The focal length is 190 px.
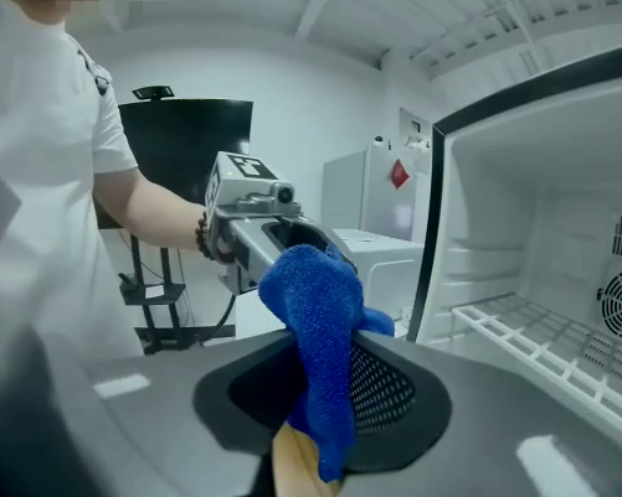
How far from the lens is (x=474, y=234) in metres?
0.171

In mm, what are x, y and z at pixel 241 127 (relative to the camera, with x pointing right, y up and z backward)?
(-389, 656, -884)

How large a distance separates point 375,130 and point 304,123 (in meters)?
0.666

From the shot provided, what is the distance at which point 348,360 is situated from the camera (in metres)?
0.096

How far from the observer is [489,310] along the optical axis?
0.613 ft

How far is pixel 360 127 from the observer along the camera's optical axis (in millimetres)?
1439

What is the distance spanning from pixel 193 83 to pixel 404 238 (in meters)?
1.968

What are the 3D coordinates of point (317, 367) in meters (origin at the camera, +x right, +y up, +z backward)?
(0.003, -0.066, -0.095)

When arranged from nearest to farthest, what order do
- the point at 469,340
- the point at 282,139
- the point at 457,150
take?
the point at 457,150, the point at 469,340, the point at 282,139

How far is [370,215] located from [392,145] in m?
0.951

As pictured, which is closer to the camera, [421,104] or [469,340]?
[469,340]

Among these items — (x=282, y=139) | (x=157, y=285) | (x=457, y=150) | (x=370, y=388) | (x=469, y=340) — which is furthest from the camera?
(x=282, y=139)

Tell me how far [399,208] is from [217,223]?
1209 millimetres

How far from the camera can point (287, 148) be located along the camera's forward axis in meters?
1.335

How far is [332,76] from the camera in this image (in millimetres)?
1277

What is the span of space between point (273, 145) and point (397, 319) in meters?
1.382

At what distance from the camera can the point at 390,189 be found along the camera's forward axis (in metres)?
1.089

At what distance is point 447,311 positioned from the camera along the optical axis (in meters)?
0.192

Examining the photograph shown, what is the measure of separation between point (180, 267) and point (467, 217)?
154.8 centimetres

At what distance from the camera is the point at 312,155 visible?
1.397 m

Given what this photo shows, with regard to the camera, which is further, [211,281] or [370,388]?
[211,281]

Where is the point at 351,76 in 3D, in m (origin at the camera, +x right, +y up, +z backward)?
(0.353, 1.593, -1.317)

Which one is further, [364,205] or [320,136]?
[320,136]
